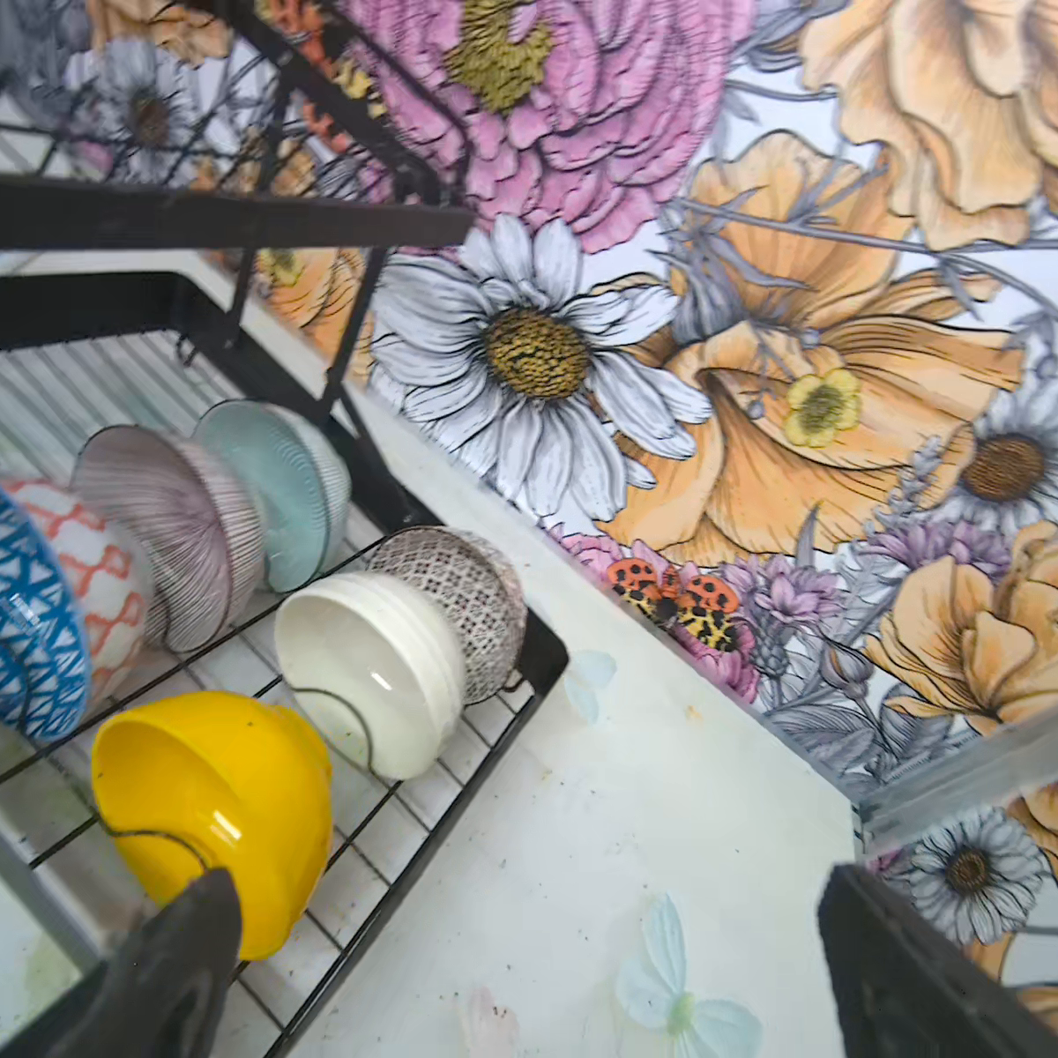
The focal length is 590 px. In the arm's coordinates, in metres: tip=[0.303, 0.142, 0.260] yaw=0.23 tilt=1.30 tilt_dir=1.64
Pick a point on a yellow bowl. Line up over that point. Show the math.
Yellow bowl: pixel (229, 773)
Spot straight below the gripper: below the image
Error right in the image ≈ -0.042 m
Error up in the image ≈ 0.075 m
Image right, in the arm's axes = (cos(yaw), sin(yaw)) = (cos(0.23), sin(0.23)) = (0.974, 0.228)
Image up, in the arm's axes = (-sin(yaw), cos(yaw)) = (-0.228, 0.974)
Move = error right × image right + error up × image up = -0.042 × (0.974, 0.228) + 0.075 × (-0.228, 0.974) = (-0.058, 0.063) m
Target = tip + move = (0.303, 0.142) + (-0.058, 0.063) = (0.245, 0.205) m
Distance to move = √((-0.058)² + 0.063²) = 0.086 m
Lined up before the move (within 0.02 m)? 0.086 ≥ 0.02, so no
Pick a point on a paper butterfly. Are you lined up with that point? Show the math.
Paper butterfly: pixel (647, 997)
Spot straight below the gripper: below the image
Error right in the image ≈ 0.234 m
Error up in the image ≈ 0.049 m
Image right, in the arm's axes = (cos(yaw), sin(yaw)) = (cos(0.23), sin(0.23)) = (0.974, 0.228)
Image up, in the arm's axes = (-sin(yaw), cos(yaw)) = (-0.228, 0.974)
Move = error right × image right + error up × image up = 0.234 × (0.974, 0.228) + 0.049 × (-0.228, 0.974) = (0.217, 0.101) m
Target = tip + move = (0.303, 0.142) + (0.217, 0.101) = (0.520, 0.243) m
Distance to move = √(0.217² + 0.101²) = 0.239 m
Lined up (within 0.02 m)? 0.239 ≥ 0.02, so no
